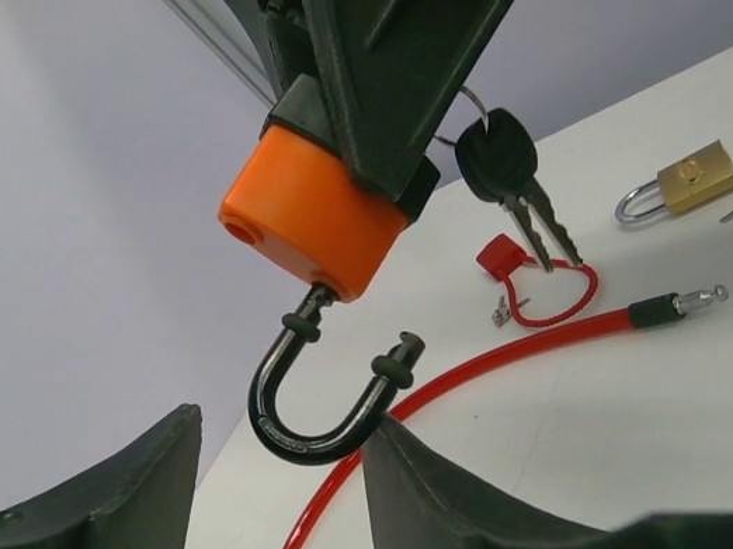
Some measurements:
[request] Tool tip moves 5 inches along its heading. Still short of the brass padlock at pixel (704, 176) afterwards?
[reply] Yes.
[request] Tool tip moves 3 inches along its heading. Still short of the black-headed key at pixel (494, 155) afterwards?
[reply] No.
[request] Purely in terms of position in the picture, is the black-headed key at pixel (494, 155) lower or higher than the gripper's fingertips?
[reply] In the picture, the black-headed key at pixel (494, 155) appears higher than the gripper's fingertips.
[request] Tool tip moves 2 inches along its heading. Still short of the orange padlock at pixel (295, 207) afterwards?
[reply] No.
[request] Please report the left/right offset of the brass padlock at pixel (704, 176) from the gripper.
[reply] Around 0.271 meters right.
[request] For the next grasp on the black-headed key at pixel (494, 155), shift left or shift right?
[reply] Hmm, right.
